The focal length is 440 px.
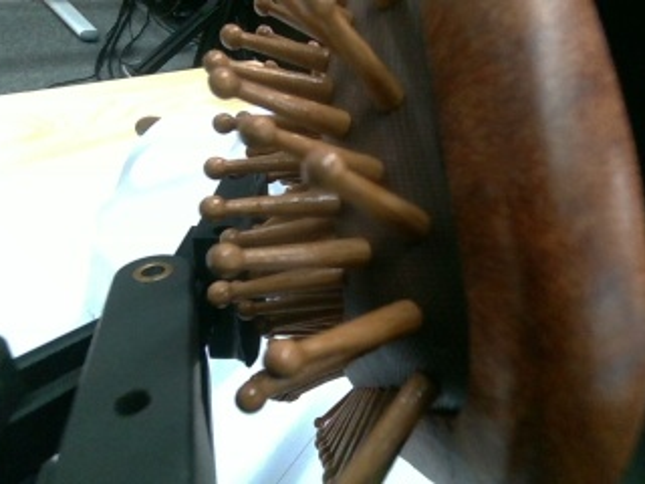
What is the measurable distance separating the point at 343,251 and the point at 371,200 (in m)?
0.012

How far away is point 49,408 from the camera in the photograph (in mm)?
68

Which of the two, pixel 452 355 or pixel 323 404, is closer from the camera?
pixel 452 355

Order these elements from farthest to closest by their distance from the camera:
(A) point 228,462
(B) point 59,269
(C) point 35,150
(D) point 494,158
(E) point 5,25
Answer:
1. (E) point 5,25
2. (C) point 35,150
3. (B) point 59,269
4. (A) point 228,462
5. (D) point 494,158

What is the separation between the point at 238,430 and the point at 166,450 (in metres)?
0.266

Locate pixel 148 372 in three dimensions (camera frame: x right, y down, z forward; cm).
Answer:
(-2.4, 1.8, 6.1)

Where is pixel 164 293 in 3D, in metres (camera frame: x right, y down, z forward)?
(-0.028, 0.009, 0.078)

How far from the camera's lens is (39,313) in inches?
11.05

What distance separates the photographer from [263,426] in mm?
302

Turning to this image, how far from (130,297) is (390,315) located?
4.5 cm

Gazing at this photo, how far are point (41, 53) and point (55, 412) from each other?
1674 mm

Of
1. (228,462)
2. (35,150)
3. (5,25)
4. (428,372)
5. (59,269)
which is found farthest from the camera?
(5,25)

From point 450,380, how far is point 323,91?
2.38 inches

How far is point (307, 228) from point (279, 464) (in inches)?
10.06

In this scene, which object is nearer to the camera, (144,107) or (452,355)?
(452,355)

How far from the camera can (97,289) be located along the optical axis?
26.5 centimetres

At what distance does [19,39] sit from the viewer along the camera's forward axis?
4.478ft

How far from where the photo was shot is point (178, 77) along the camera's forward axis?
530 mm

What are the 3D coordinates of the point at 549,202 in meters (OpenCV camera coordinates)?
(0.024, -0.004, 0.046)

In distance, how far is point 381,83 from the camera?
7.1 cm

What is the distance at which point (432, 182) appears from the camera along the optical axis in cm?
6.5

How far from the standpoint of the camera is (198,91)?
20.95 inches

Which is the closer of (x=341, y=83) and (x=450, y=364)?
(x=450, y=364)
